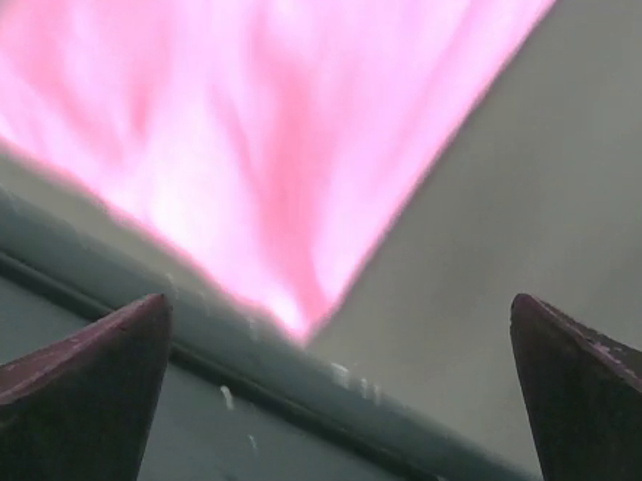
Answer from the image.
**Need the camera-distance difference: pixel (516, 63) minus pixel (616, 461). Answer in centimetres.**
20 centimeters more distance.

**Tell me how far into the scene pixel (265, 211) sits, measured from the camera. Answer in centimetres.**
Its depth is about 29 centimeters.

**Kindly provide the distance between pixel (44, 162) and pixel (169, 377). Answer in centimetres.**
Best guess: 13 centimeters.

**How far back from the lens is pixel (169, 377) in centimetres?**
The camera is 32 centimeters from pixel (169, 377).

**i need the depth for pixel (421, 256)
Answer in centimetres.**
Its depth is about 31 centimeters.

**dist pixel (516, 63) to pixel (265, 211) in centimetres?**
Approximately 15 centimeters.

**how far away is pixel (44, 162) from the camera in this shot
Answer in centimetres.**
About 30 centimeters from the camera.

